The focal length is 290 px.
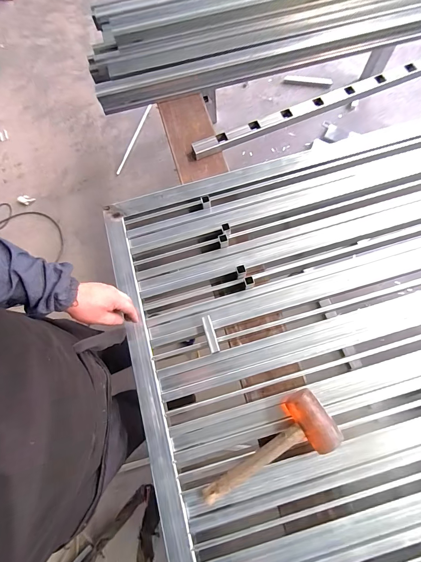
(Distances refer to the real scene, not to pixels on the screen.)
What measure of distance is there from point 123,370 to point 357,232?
0.942m

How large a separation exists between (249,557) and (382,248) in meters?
0.735

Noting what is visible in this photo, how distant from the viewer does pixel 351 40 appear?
1.034 metres

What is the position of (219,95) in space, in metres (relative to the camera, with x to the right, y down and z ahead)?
(0.062, -1.303, 2.025)

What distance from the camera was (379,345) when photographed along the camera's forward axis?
2.122ft

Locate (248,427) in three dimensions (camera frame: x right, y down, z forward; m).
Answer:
(0.080, 0.311, 0.611)

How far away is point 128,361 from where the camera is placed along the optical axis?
1147mm

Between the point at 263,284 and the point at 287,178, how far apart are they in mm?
318

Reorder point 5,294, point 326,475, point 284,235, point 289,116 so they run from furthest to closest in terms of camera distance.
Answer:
point 289,116 → point 284,235 → point 326,475 → point 5,294

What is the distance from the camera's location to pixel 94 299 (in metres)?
0.532

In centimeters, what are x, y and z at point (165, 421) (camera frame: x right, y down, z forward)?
(-9.6, 30.2, 61.9)

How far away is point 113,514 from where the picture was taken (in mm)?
1214

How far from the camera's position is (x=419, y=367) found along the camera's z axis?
0.632 m

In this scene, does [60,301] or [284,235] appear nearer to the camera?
[60,301]

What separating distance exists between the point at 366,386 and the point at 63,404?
1.960 ft

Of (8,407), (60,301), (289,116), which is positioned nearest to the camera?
(8,407)

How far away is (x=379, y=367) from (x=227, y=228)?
0.470 metres

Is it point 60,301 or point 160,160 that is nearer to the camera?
point 60,301

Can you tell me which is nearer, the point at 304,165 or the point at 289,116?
the point at 304,165

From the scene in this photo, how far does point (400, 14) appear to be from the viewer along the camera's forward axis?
3.443 ft

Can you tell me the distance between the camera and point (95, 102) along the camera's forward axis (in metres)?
2.044

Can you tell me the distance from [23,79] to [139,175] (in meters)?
1.252

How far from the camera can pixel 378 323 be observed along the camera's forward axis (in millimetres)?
664
